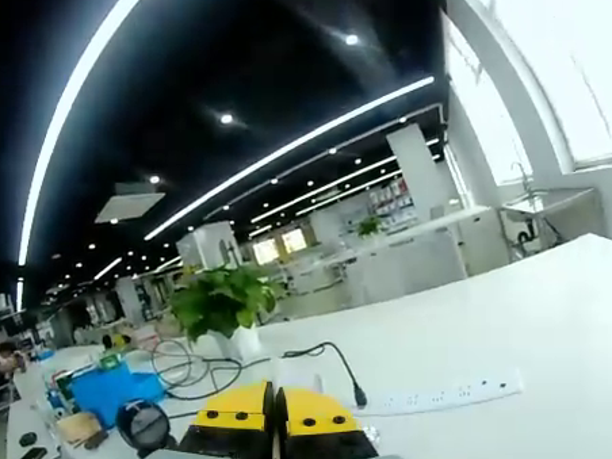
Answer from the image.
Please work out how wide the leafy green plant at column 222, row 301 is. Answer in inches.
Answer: 7.3
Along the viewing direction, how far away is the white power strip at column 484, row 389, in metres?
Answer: 0.301
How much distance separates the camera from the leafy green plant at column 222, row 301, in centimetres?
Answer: 81.9
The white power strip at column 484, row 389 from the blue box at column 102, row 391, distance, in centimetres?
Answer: 78.8
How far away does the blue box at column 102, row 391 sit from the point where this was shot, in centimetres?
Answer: 53.0
